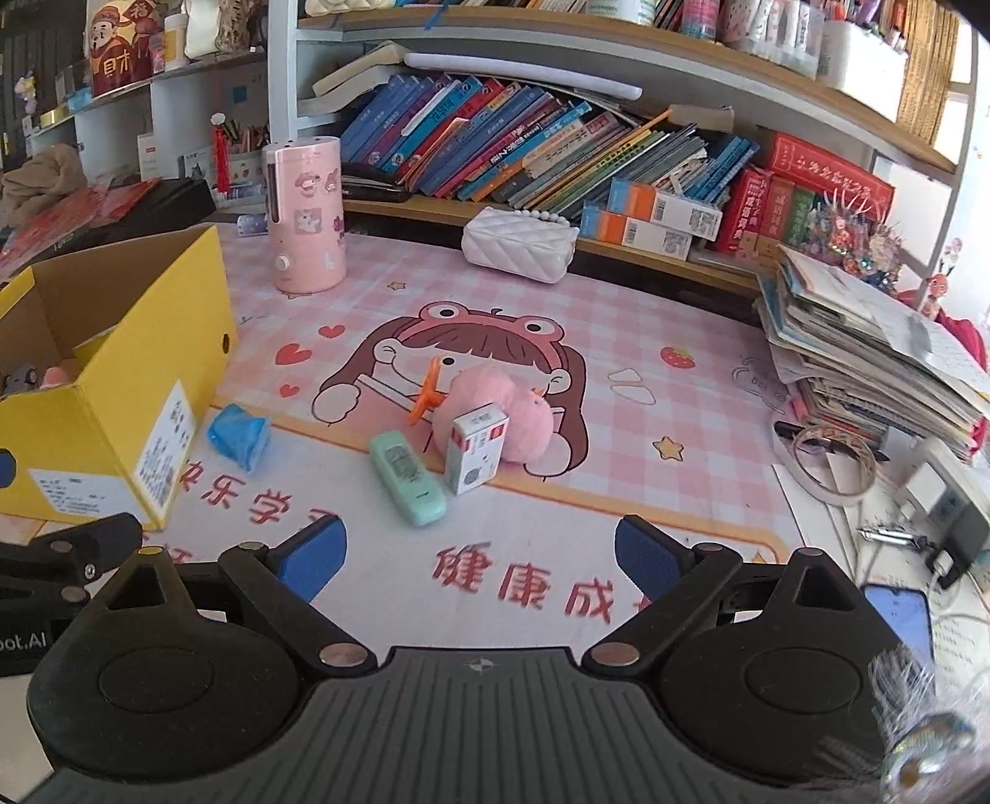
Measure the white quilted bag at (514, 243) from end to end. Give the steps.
Real size ≈ 12.4 cm
Opposite edges: (463, 231), (572, 257)
Size in the image = √((572 - 463)² + (257 - 231)²) = 112 px
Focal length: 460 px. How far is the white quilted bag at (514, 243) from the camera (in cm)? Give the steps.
Depth = focal length · real size / size in the image = 460 · 12.4 / 112 = 50.9 cm
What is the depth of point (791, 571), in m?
0.070
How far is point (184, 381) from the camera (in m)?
0.271
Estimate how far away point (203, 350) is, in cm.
30.4
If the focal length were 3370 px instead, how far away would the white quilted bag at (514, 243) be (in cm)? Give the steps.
Depth = focal length · real size / size in the image = 3370 · 12.4 / 112 = 373.1 cm
